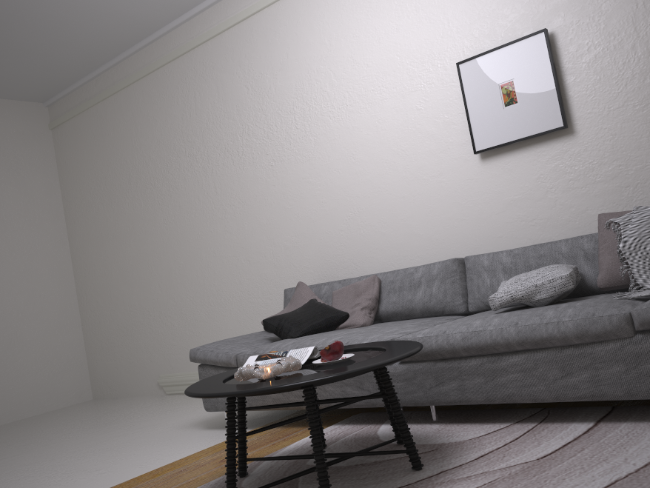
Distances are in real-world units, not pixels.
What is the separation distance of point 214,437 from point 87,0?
11.3ft

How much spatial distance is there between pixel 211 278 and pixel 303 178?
1.36m

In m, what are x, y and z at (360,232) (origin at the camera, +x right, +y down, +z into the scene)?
(0.25, -0.08, 4.62)

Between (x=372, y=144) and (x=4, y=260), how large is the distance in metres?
4.14

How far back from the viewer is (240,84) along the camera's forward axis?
17.3ft

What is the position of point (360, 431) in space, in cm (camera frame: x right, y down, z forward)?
(17, 90, 317)

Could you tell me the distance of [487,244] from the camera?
4.00 metres

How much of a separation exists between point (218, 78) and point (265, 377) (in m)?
3.65

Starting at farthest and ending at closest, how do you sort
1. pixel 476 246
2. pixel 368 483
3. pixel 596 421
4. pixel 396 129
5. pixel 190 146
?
pixel 190 146, pixel 396 129, pixel 476 246, pixel 596 421, pixel 368 483

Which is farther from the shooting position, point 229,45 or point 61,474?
point 229,45

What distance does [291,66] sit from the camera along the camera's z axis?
16.1 feet

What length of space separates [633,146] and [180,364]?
4.25 meters

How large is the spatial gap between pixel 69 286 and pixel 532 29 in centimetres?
537

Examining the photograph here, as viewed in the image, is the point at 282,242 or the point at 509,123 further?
the point at 282,242

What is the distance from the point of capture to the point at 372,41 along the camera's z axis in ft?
14.6

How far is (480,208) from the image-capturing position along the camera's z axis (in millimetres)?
4019

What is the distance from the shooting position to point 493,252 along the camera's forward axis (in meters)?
3.68

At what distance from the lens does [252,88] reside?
5.20 metres

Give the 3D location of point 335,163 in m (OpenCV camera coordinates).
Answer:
(0.08, -0.58, 4.71)

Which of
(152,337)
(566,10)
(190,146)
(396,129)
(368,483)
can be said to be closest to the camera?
(368,483)

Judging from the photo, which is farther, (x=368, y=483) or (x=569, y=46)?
(x=569, y=46)

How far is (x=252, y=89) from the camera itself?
205 inches

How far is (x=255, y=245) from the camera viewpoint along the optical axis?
5.29 metres
